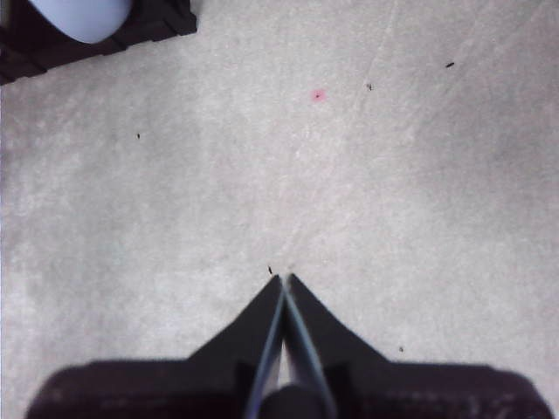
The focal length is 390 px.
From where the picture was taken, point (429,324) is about 25.0cm away.
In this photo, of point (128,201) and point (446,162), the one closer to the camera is point (446,162).
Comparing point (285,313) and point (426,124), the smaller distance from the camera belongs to point (285,313).
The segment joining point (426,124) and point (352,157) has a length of 5.2cm.
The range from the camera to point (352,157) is 27.5cm.
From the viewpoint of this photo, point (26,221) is 37.3cm away.
